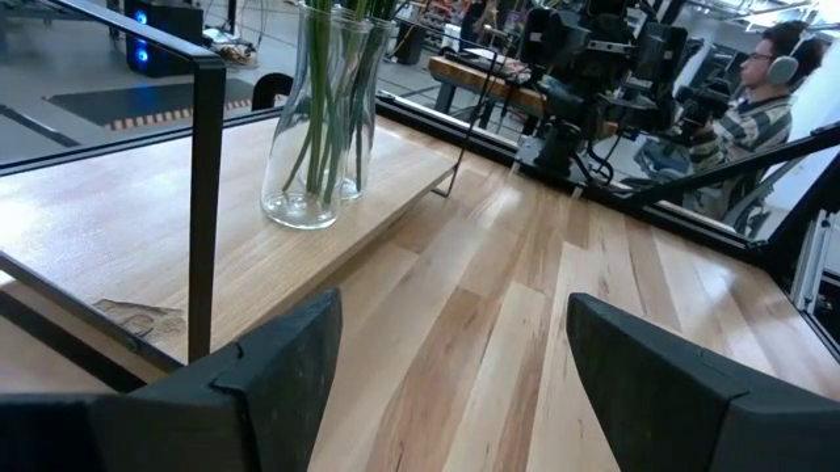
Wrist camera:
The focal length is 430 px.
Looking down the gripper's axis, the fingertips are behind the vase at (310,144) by 21.2 cm.
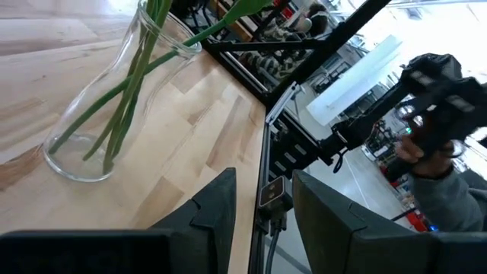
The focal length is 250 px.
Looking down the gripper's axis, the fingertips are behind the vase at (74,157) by 8.1 cm.
